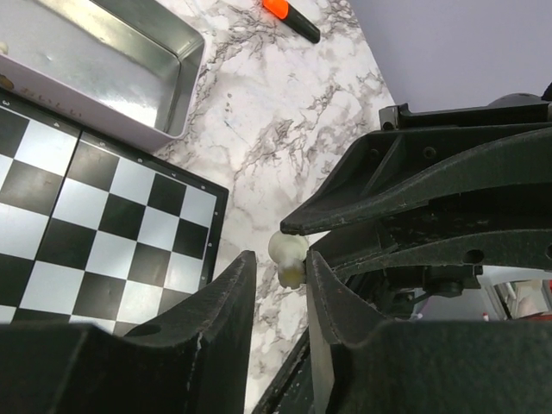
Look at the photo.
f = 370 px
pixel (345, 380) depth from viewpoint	0.049 metres
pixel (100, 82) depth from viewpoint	0.329 metres
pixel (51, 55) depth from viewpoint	0.306 metres
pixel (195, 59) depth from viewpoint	0.357 metres
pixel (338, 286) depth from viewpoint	0.102 metres
